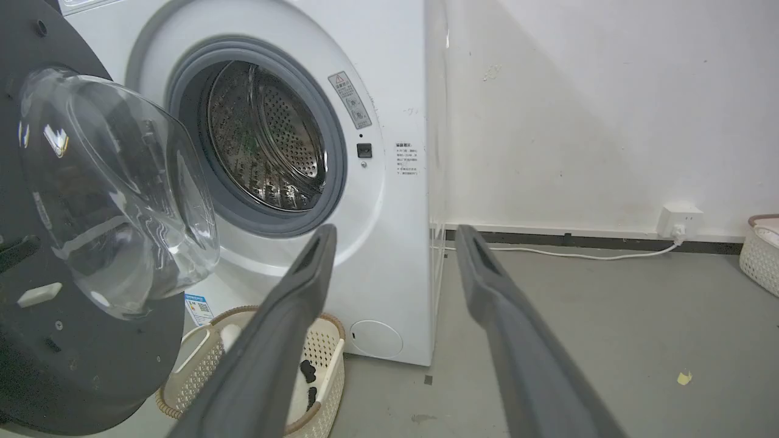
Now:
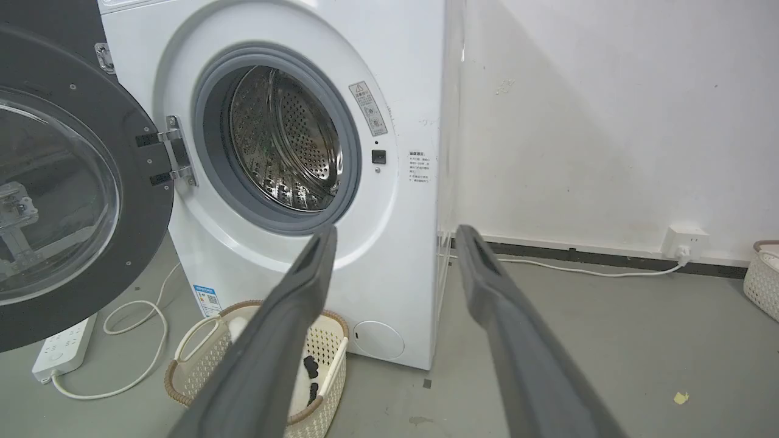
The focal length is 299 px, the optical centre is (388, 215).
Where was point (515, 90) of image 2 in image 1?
[502, 76]
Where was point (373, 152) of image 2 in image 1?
[359, 146]
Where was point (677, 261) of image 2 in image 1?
[672, 241]
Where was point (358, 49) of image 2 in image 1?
[336, 37]
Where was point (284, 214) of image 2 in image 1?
[272, 215]
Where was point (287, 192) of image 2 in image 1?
[275, 192]
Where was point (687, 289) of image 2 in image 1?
[684, 269]
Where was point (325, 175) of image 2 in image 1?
[313, 173]
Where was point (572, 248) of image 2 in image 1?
[567, 233]
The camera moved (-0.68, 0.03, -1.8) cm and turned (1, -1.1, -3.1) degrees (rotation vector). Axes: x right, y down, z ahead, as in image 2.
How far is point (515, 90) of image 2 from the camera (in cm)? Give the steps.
In image 1: (502, 76)
Lens distortion: small
Corrected for the turn = (502, 76) rotated by (-1, 1.1, 3.1) degrees = (515, 88)
Shift in y = 88 - 90 = -2 px, too small to triangulate
Depth by eye ≈ 82.8 cm
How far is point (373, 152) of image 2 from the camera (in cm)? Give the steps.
In image 1: (359, 146)
Lens distortion: small
Corrected for the turn = (359, 146) rotated by (-1, 1.1, 3.1) degrees = (368, 150)
Shift in x = 368 - 373 = -5 px, too small to triangulate
Depth by eye ≈ 47.1 cm
